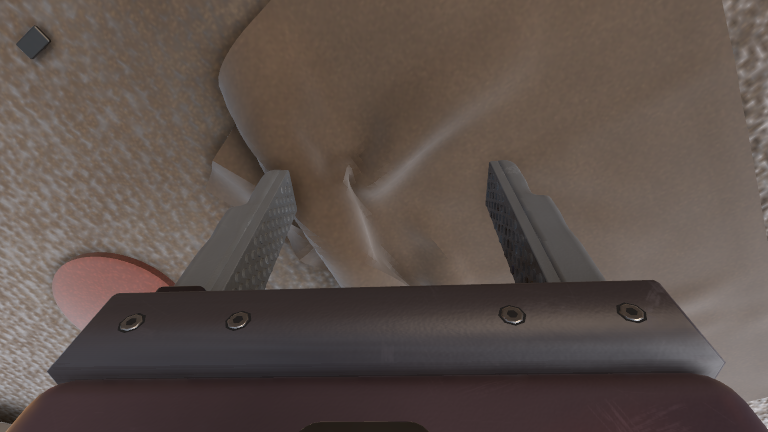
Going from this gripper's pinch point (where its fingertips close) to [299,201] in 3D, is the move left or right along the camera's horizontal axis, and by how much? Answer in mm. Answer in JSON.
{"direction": "left", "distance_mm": 40}

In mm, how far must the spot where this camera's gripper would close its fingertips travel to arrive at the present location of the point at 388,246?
71

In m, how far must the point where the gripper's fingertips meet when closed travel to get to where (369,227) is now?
0.05

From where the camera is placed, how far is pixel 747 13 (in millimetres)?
161

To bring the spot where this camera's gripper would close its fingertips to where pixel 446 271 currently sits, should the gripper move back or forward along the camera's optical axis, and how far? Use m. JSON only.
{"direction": "forward", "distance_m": 0.067}

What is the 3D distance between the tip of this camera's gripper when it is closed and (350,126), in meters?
0.04

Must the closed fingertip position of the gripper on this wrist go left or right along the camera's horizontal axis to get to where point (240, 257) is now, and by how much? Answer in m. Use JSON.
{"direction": "left", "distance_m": 0.043}

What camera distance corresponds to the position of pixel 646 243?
0.733ft

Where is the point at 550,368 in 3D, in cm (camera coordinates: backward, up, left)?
(-6.1, -2.4, -2.6)

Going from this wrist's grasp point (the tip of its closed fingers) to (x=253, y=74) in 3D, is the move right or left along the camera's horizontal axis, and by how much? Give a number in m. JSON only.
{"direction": "left", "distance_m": 0.058}

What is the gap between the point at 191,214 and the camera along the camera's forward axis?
0.735 ft

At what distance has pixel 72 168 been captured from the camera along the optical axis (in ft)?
0.69

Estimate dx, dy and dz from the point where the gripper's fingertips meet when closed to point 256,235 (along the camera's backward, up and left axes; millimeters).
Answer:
(40, -19, 42)

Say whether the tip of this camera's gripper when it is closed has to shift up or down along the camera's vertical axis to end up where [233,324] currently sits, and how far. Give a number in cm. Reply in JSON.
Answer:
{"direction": "down", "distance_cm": 3.2}

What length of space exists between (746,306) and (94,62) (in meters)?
0.39

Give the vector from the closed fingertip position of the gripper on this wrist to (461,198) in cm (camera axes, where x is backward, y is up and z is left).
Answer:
(-4.8, -0.3, -4.0)

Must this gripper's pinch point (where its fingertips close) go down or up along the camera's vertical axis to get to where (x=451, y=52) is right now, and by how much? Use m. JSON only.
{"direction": "up", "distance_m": 0.059}

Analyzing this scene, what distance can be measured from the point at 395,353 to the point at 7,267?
1.009 feet

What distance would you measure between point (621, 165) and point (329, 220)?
15.0 cm

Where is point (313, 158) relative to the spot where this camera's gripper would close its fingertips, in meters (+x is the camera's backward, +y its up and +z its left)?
(-0.015, 0.014, 0.034)
